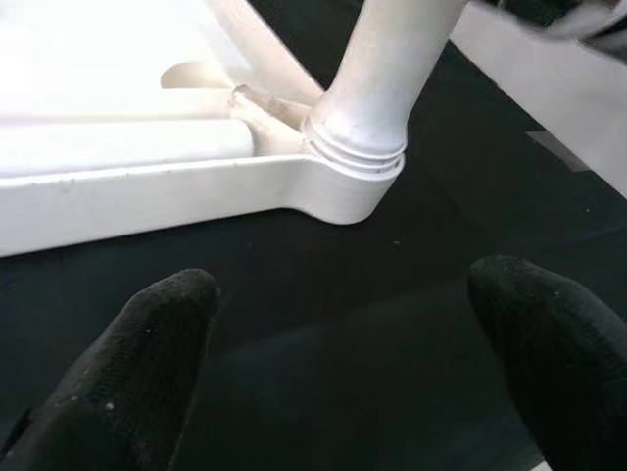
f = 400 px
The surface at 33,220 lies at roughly 0.142 m from the camera.
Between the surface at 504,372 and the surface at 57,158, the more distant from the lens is the surface at 57,158.
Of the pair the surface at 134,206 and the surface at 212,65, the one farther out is the surface at 212,65.
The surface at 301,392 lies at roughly 0.152 m from the camera.
